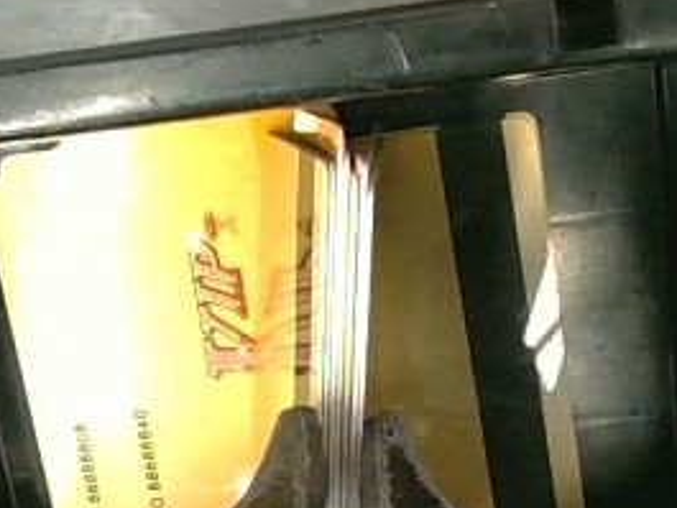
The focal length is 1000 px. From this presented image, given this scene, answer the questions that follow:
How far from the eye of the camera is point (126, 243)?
18.6 centimetres

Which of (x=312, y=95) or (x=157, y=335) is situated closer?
(x=312, y=95)

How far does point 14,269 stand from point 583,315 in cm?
10.9

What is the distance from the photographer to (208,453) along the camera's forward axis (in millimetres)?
190

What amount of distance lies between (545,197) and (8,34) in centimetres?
11.0

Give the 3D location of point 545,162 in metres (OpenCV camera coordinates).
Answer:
(0.038, -0.017, 0.186)

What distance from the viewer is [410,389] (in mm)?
189

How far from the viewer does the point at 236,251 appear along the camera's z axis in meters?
0.181

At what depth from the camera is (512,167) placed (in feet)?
0.610

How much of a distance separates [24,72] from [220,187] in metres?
0.038

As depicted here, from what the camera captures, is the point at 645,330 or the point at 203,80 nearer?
the point at 203,80

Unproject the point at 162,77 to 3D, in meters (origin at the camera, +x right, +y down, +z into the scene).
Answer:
(-0.027, -0.027, 0.155)

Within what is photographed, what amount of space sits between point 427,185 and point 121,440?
77 millimetres

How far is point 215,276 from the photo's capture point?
183 mm

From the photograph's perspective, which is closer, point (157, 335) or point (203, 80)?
point (203, 80)

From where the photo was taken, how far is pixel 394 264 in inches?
7.31

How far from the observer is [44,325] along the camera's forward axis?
19.4 cm

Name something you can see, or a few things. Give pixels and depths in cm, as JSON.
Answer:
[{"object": "gold card", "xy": [146, 366], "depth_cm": 19.0}, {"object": "tray", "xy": [312, 85], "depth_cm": 15.4}]
